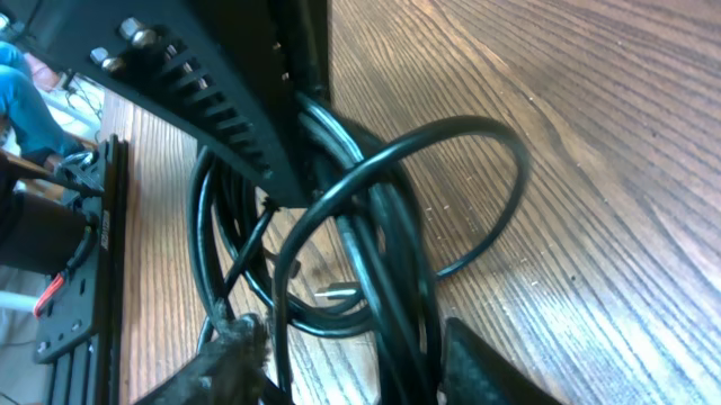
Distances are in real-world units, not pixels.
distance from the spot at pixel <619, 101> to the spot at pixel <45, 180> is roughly 0.440 m
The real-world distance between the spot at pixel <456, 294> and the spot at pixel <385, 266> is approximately 0.128 m.
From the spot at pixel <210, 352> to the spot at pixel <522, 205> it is 0.182 m.
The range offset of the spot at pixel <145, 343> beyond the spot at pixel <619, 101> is 0.086 m.
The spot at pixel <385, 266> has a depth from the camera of 0.087 m.
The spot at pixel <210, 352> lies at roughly 0.070 m from the camera.
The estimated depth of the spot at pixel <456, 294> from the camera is 0.200 m.
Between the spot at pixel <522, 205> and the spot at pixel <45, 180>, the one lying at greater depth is the spot at pixel <45, 180>.
